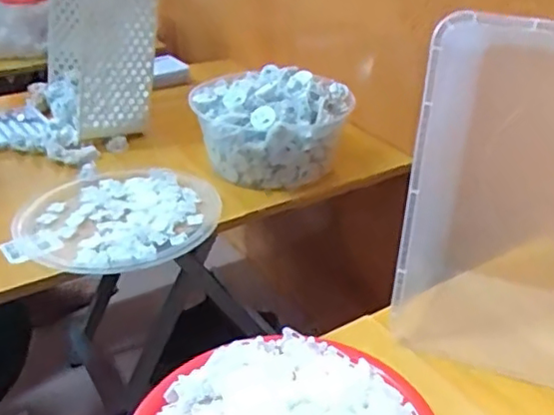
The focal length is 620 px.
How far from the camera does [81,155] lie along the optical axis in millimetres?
898

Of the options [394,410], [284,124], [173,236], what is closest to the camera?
[394,410]

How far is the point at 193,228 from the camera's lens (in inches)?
29.08

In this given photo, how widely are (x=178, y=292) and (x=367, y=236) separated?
0.769 m

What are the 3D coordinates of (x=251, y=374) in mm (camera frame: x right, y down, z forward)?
(-21, 137, 510)

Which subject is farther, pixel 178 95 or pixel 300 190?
pixel 178 95

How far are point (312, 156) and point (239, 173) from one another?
0.342 feet

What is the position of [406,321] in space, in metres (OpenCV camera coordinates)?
(0.126, 0.111, 0.595)

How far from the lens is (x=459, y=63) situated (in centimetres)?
51.9

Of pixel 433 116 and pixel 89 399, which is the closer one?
pixel 433 116

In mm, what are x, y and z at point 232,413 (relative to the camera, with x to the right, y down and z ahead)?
(-35, 160, 483)

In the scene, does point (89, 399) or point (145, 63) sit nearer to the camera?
point (145, 63)

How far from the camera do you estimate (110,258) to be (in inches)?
26.87

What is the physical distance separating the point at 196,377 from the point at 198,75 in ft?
2.806

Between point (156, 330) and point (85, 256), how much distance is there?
63.7 centimetres

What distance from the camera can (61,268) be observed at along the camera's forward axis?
0.670 m

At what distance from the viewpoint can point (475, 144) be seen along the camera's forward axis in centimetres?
63.4

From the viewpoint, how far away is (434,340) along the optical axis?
574 mm

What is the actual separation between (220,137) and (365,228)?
3.328 feet

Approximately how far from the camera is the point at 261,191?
2.757 feet

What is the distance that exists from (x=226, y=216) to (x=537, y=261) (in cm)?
36.7

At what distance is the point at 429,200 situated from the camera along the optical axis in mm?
559

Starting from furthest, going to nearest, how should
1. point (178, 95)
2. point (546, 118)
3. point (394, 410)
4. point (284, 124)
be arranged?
1. point (178, 95)
2. point (284, 124)
3. point (546, 118)
4. point (394, 410)
